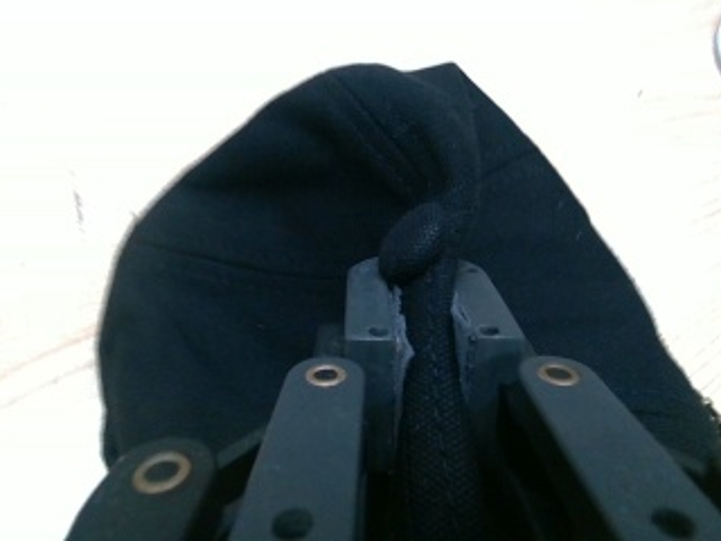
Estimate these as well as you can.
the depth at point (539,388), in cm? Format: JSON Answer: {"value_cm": 6.9}
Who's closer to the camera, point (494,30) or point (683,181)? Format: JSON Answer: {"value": "point (683,181)"}
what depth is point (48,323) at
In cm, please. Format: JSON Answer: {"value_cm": 18.0}
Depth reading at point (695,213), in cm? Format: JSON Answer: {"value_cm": 21.5}
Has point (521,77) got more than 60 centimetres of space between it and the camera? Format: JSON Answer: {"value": false}
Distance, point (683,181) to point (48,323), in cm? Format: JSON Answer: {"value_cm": 27.5}
